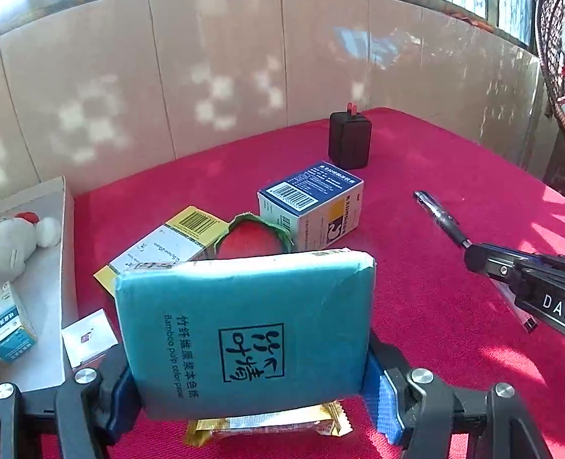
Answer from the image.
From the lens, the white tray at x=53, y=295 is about 21.8 cm away.
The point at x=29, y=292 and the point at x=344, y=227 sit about 30.8 cm from each other.
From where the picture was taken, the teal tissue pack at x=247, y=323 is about 7.8 cm away.
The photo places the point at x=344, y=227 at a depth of 27.4 cm.
